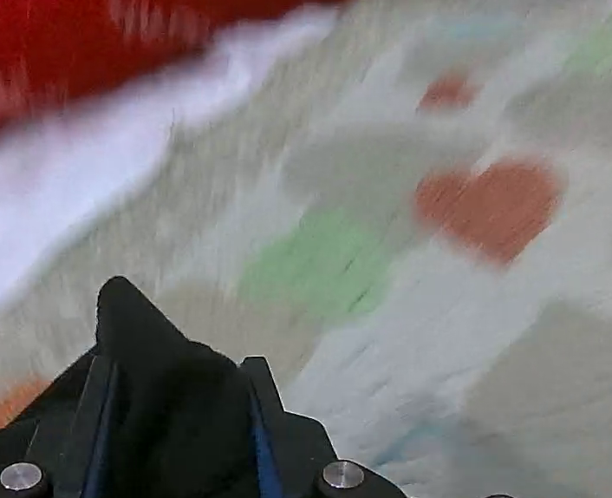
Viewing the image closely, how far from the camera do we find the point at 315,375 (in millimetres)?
256

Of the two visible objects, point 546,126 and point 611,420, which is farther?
point 546,126

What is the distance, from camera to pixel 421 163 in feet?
1.157

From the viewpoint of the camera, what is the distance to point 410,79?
0.433m

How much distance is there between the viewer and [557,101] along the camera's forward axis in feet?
1.135

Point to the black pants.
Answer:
(174, 403)

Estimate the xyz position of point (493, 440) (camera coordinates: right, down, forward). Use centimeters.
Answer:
(8.1, 7.7, 20.2)

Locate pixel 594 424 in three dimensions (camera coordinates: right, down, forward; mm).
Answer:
(123, 70, 190)

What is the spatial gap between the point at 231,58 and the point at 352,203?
365 mm

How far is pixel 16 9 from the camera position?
1.942 ft

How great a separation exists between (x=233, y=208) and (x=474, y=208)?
0.559 feet

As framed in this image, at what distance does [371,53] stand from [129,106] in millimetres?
324

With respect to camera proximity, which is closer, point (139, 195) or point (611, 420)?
point (611, 420)

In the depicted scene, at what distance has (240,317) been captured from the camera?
0.299 m

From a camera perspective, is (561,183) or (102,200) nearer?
(561,183)

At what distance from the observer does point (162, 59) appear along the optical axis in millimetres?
651

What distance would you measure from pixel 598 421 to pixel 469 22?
405 millimetres

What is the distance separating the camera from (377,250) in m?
0.307
